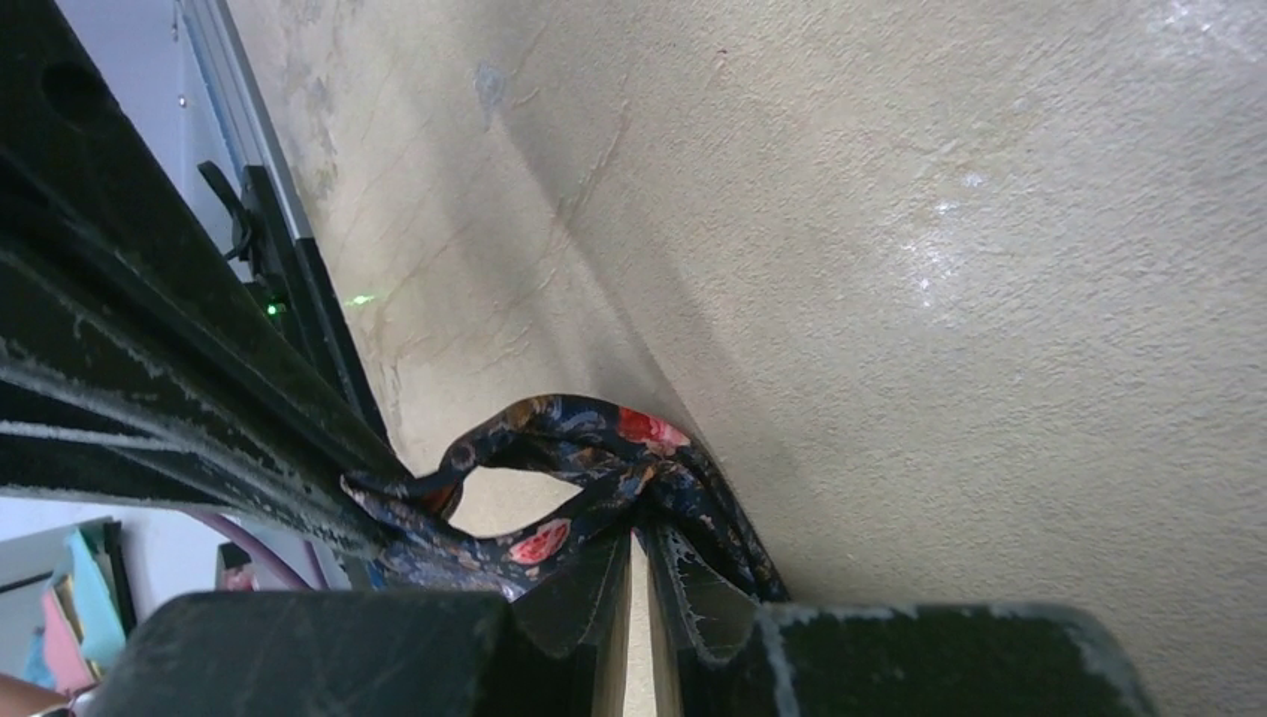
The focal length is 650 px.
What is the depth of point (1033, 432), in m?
0.090
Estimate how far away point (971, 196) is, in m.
0.090
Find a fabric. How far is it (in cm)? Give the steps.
Position in the image: (604, 447)
Edge pixels: (348, 494), (734, 498)
Size in pixels = √((734 − 348)² + (498 − 494)²) = 386 px
True size ≈ 7.4 cm
Distance = focal length × true size / size in pixels = 650 × 7.4 / 386 = 12.5 cm
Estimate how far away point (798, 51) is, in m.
0.107
